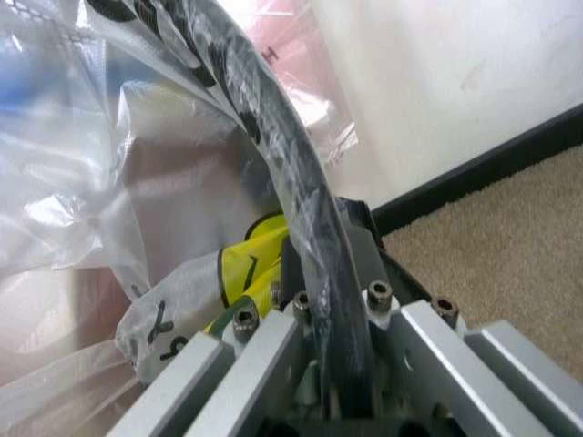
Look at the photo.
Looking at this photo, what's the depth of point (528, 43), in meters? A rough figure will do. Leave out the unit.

0.37

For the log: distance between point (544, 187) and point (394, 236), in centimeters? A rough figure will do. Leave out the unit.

22

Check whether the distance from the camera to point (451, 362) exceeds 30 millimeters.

yes

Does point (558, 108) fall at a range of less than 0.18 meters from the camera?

no

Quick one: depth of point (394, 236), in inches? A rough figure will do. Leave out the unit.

20

